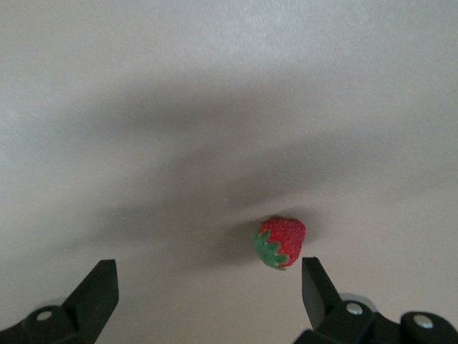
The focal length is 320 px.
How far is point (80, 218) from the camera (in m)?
0.217
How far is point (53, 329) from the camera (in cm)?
9.7
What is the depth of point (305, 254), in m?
0.223
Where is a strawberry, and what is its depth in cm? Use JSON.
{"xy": [279, 241], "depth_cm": 19.6}
